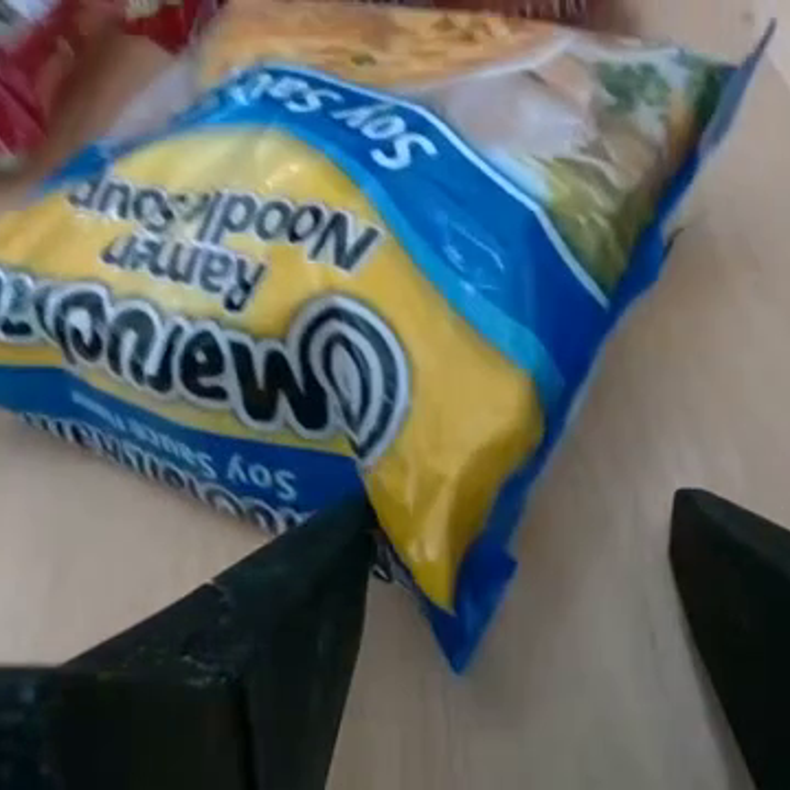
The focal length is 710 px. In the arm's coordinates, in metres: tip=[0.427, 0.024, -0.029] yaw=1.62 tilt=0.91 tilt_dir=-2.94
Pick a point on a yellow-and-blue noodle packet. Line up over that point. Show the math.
Yellow-and-blue noodle packet: at (299, 295)
Where the gripper would land: (520, 519)
Offset right in the picture ~ -0.026 m
Offset up in the picture ~ 0.022 m
Picture right, in the arm's axes = (cos(yaw), sin(yaw)) = (cos(1.62), sin(1.62)) = (-0.049, 0.999)
Picture up, in the arm's axes = (-sin(yaw), cos(yaw)) = (-0.999, -0.049)
Move = offset right * picture right + offset up * picture up = -0.026 * (-0.049, 0.999) + 0.022 * (-0.999, -0.049) = (-0.021, -0.027) m
Target = tip + move = (0.427, 0.024) + (-0.021, -0.027) = (0.406, -0.003) m
Length of the move = sqrt((-0.021)**2 + (-0.027)**2) = 0.034 m
Already lined up (within 0.02 m)? 0.034 >= 0.02, so no
